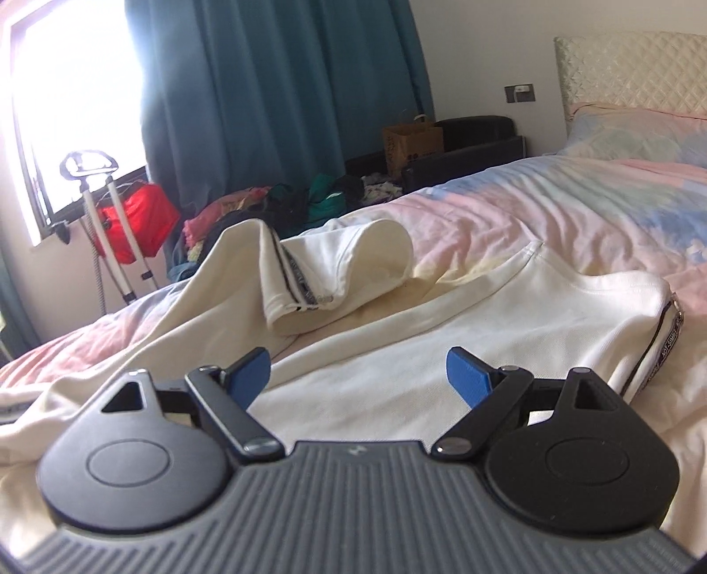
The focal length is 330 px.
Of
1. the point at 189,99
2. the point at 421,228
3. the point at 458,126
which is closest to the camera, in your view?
the point at 421,228

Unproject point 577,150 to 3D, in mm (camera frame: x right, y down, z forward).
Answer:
(648, -373, 784)

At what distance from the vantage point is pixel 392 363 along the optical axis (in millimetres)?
301

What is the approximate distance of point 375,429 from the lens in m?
0.229

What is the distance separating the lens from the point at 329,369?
0.309 meters

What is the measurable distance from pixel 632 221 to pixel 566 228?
0.460ft

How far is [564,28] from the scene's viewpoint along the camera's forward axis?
855mm

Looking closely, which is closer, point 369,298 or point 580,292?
point 580,292

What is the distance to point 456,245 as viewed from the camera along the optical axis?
1.565 ft

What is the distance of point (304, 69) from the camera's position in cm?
141.0

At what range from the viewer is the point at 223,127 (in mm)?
1347

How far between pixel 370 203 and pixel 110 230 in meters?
1.016

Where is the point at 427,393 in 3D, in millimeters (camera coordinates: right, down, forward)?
(55, 97, 254)

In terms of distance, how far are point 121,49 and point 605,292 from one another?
2060mm

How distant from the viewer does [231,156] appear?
1.407 meters

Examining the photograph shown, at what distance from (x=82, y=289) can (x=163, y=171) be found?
77.0cm

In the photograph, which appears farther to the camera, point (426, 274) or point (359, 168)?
point (359, 168)

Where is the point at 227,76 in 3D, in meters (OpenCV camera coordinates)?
(-0.631, -0.940, 1.265)

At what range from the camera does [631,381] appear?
175 millimetres

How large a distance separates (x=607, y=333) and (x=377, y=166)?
1.621 m

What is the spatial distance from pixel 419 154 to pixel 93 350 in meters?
1.513

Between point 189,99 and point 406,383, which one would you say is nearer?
point 406,383

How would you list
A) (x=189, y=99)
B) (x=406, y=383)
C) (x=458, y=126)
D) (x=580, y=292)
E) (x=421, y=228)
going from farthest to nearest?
(x=458, y=126)
(x=189, y=99)
(x=421, y=228)
(x=580, y=292)
(x=406, y=383)
